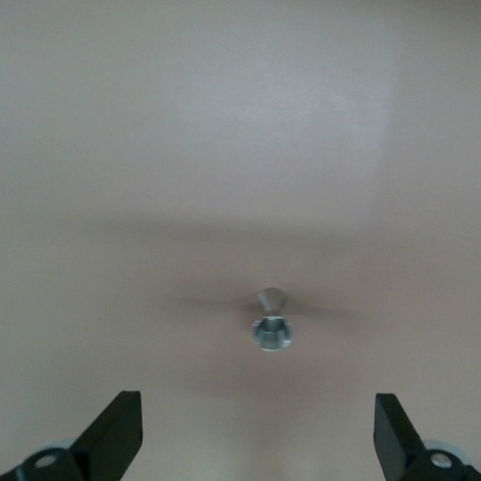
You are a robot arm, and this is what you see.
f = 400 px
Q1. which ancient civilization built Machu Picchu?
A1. The Inca built Machu Picchu.

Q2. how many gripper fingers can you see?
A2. There are two gripper fingers in view.

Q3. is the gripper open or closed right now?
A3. It's open.

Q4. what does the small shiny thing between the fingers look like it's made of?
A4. It looks like shiny metal.

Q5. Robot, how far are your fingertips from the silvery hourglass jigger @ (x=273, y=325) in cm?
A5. 34.1 cm

